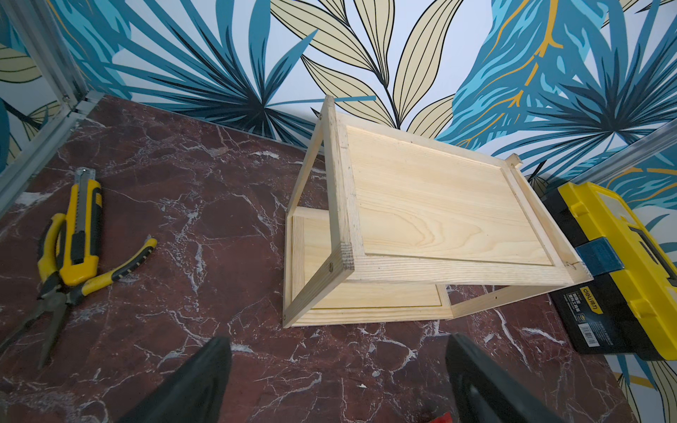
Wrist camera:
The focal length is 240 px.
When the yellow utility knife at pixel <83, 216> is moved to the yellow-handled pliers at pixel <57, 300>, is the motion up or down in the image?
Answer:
down
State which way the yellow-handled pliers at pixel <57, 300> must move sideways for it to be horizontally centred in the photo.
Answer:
right
